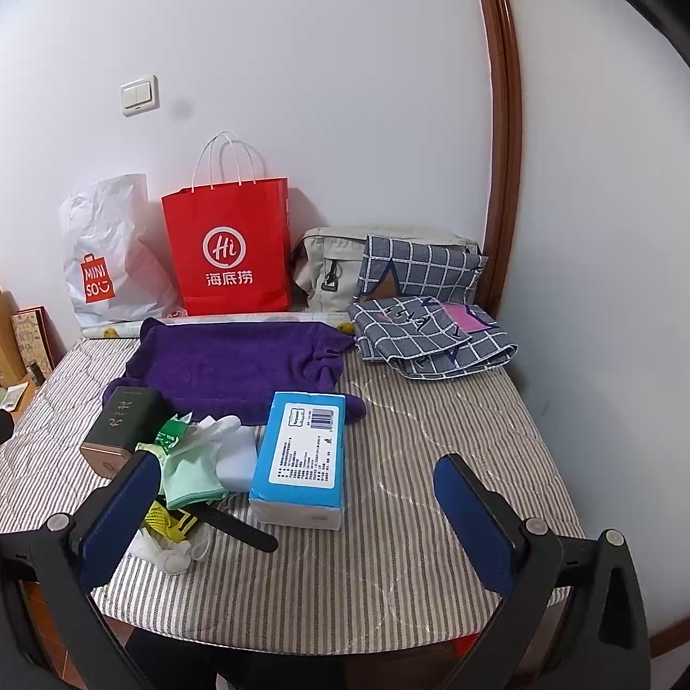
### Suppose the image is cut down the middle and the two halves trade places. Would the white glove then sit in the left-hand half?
no

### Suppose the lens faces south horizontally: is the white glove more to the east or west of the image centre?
east

